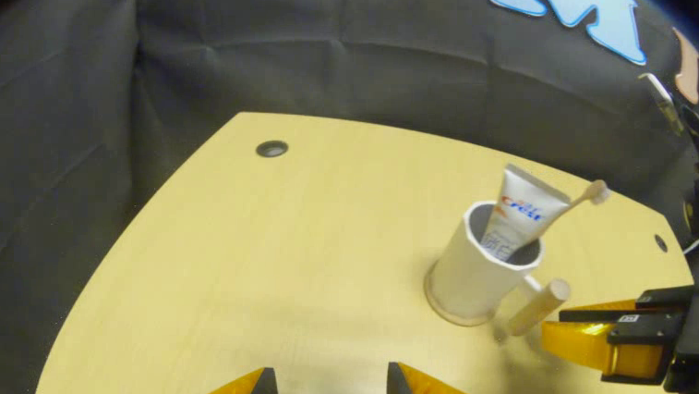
the cup near (x=472, y=267) z-depth (centimetres):
21.6
farthest of the spot at (x=562, y=252) and the handle near (x=538, y=306):
spot at (x=562, y=252)
the spot at (x=509, y=252) camera range (centimetres):
20.5
